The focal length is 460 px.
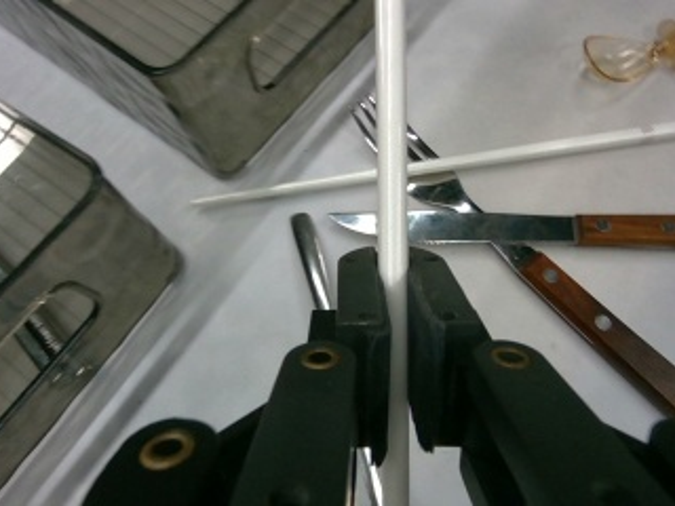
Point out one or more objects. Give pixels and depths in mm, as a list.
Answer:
- stick (389, 135): 86 mm

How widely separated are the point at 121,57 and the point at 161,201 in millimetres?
79

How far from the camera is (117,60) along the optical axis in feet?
0.54

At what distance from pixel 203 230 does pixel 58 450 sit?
10.8cm

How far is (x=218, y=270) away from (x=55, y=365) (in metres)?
0.07

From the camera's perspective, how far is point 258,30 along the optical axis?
0.17 meters

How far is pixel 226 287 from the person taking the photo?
0.678 ft

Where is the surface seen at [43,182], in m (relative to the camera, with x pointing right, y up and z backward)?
(-0.146, 0.035, -0.230)

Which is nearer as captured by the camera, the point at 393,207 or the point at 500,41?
the point at 393,207

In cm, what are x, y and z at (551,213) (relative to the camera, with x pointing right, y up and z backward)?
(9.8, 1.8, -20.5)

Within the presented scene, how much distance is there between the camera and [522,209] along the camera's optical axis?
207mm

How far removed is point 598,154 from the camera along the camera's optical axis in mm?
215

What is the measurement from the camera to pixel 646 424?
6.80 inches

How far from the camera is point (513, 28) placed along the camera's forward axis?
0.800 feet

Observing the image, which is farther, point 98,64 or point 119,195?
point 98,64

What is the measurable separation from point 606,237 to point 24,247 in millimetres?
263

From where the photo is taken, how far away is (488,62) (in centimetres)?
23.8
